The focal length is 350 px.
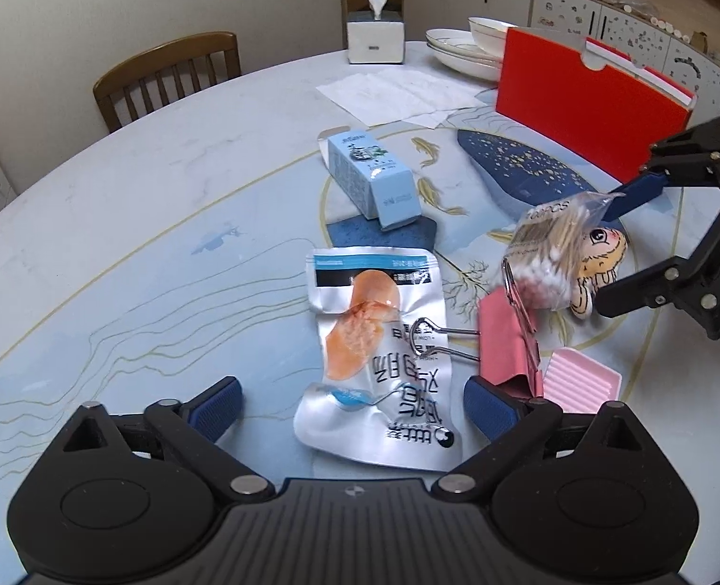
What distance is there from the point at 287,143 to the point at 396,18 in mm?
321

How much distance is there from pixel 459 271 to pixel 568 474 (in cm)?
15.4

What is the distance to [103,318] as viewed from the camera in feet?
0.603

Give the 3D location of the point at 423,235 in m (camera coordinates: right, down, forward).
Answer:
(0.040, -0.036, 0.219)

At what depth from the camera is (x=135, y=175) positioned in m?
0.288

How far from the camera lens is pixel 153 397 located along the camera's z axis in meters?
0.154

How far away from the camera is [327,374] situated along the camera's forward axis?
15.5cm

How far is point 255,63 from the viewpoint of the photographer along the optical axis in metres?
0.986

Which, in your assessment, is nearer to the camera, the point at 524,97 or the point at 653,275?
the point at 653,275

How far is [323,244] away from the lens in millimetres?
217

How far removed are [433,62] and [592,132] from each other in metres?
0.317

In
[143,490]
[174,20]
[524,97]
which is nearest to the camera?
[143,490]

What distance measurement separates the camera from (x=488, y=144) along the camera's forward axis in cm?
29.9

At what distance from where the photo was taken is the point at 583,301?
0.165m

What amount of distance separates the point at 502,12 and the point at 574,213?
2.212m

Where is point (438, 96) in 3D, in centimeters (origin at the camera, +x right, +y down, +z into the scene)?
(9.3, -23.1, 36.5)

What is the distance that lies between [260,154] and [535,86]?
0.945 ft

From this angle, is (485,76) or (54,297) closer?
(54,297)

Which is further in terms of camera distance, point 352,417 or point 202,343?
point 202,343

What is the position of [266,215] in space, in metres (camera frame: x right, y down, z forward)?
(-0.065, -0.053, 0.236)

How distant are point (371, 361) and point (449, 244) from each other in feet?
0.333

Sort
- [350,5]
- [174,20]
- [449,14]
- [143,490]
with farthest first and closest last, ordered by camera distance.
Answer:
[350,5] → [449,14] → [174,20] → [143,490]

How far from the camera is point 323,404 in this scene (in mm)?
130
